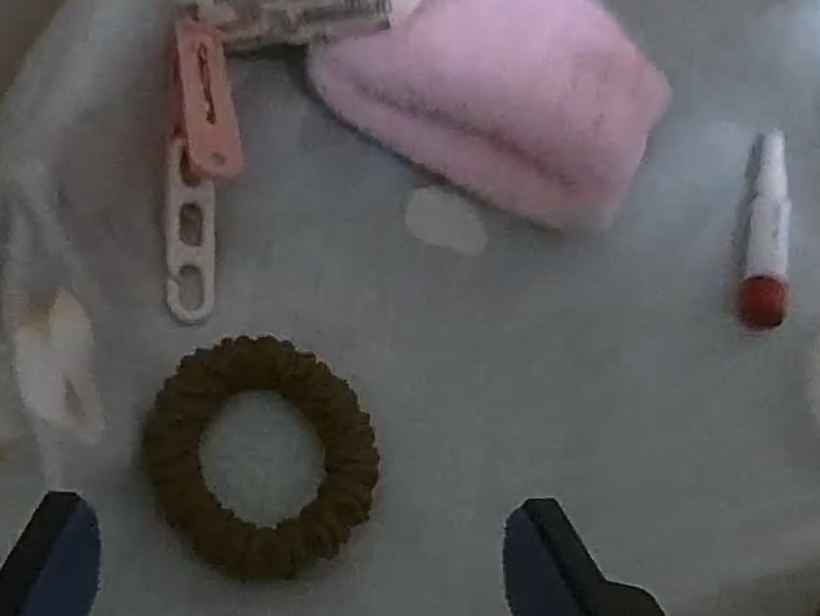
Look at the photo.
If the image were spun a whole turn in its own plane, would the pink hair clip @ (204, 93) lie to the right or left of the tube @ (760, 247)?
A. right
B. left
B.
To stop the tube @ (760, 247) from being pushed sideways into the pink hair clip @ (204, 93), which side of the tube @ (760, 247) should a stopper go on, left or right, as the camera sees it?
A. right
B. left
B.
